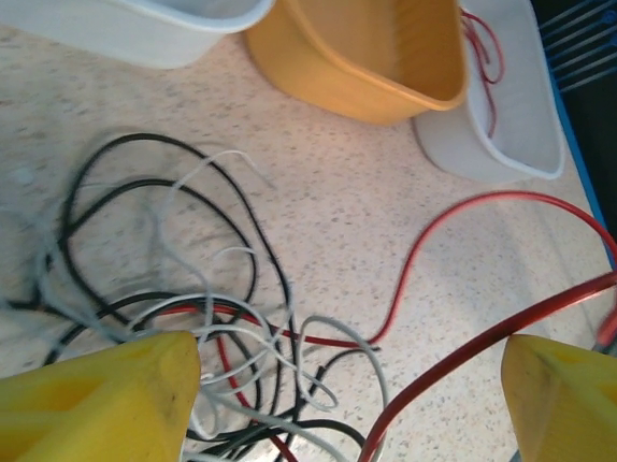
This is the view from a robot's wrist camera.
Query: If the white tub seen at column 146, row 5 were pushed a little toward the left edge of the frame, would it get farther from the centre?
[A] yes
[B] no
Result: [A] yes
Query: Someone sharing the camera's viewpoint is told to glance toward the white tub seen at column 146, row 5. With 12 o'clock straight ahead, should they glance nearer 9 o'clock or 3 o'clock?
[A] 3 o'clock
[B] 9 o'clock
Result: [B] 9 o'clock
